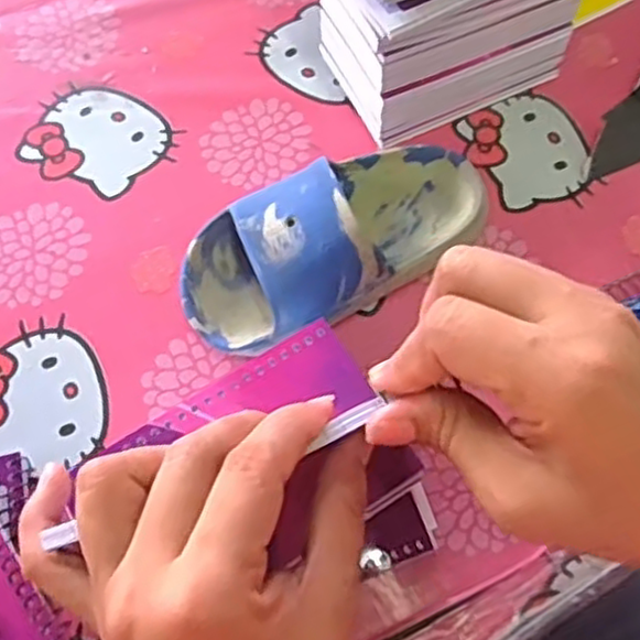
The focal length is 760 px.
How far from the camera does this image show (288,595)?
226 mm

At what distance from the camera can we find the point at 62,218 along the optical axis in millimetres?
441

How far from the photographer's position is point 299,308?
1.262ft

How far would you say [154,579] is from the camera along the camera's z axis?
0.697 feet

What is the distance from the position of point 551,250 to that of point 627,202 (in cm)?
5.9

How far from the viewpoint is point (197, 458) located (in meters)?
0.233

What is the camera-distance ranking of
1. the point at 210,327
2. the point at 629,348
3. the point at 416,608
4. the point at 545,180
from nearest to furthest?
the point at 629,348, the point at 416,608, the point at 210,327, the point at 545,180

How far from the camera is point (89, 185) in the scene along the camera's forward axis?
1.478ft

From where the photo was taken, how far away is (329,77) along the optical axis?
477 millimetres

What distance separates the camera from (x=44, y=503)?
10.10 inches

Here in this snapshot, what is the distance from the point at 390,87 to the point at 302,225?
3.98 inches

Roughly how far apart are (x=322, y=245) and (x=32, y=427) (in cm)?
17.7

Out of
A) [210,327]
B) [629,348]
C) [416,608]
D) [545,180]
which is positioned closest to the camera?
[629,348]

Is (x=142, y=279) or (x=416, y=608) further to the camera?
(x=142, y=279)

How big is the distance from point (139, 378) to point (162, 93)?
186 millimetres

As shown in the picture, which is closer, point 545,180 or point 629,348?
point 629,348

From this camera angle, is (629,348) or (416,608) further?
(416,608)

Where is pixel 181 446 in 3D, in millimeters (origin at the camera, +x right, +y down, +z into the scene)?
(-42, 37, 234)

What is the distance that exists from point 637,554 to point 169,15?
0.429m

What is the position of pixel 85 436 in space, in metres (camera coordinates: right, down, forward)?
(-0.120, 0.058, 0.399)

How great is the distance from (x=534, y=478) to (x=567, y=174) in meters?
0.280

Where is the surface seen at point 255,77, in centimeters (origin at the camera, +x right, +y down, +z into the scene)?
(-4.2, -15.8, 47.7)

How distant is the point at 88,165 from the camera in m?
0.456
